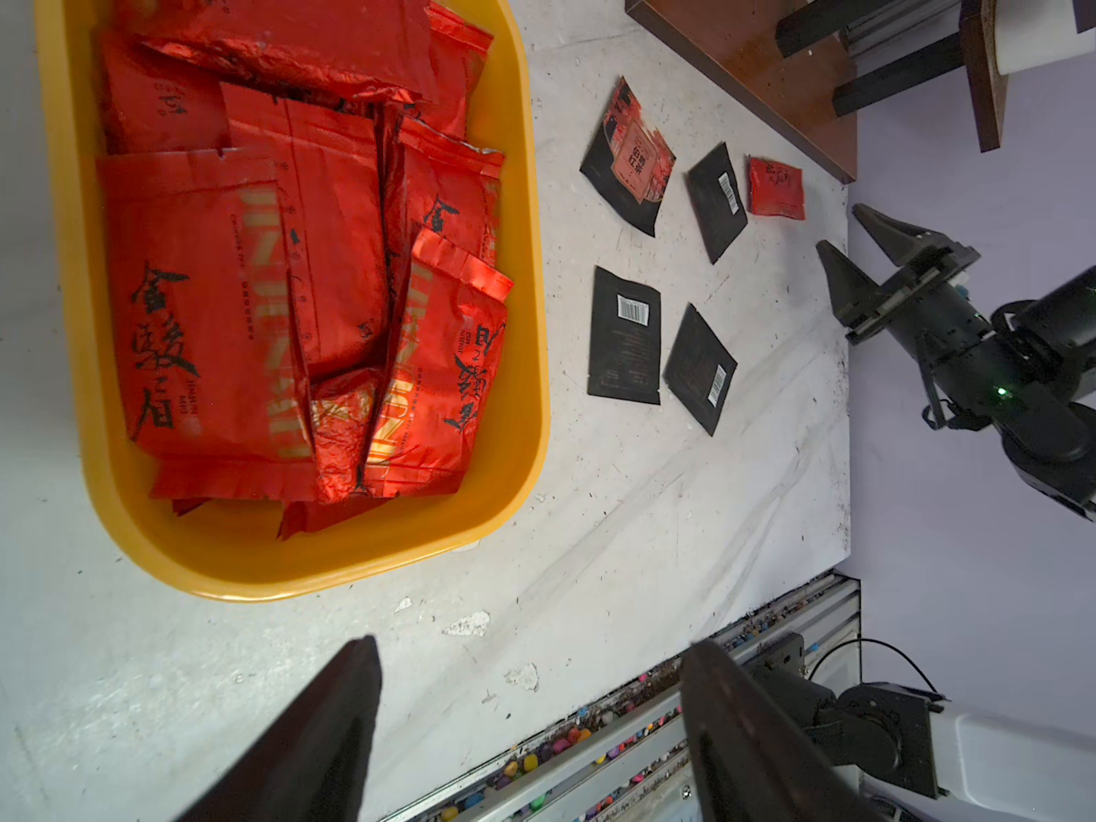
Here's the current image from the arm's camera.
Judging from the image, the reddish-brown sachet @ [446, 357] is about 11 cm long.
Measured in 3D, the distance from the reddish-brown sachet @ [446, 357] to the barcode label @ [633, 309] is 20 cm.
The barcode label @ [633, 309] and the reddish-brown sachet @ [446, 357] differ in depth, and the closer of them is the reddish-brown sachet.
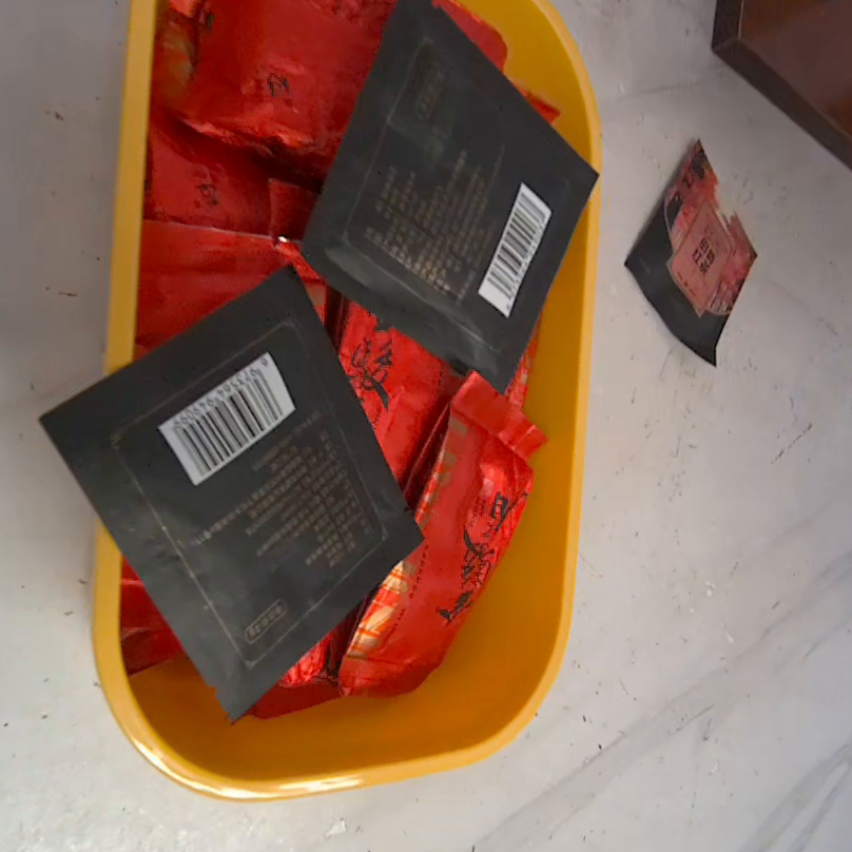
Measured in 3D, the distance from the shallow yellow plastic box @ [345, 743] to the black barcoded sachet @ [218, 449] is 10 cm.
The shallow yellow plastic box and the black barcoded sachet @ [218, 449] differ in depth, and the closer of them is the black barcoded sachet.
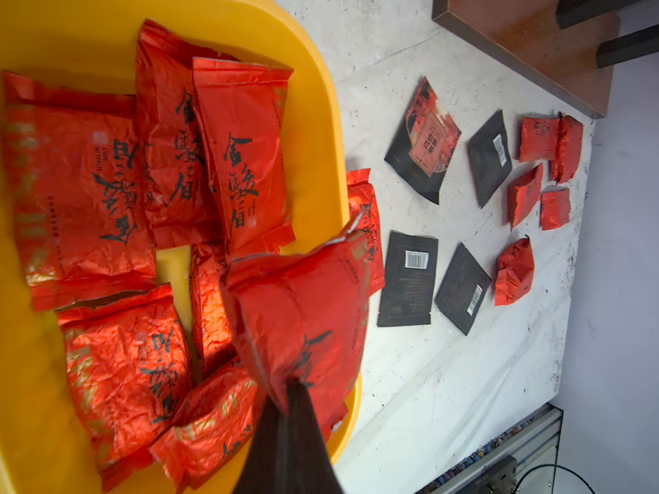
Measured in 3D, the distance from the red tea bag @ [129, 361] to the red sachet @ [68, 148] is 10 cm.
The red tea bag @ [129, 361] and the red sachet @ [68, 148] differ in depth, and the closer of them is the red sachet.
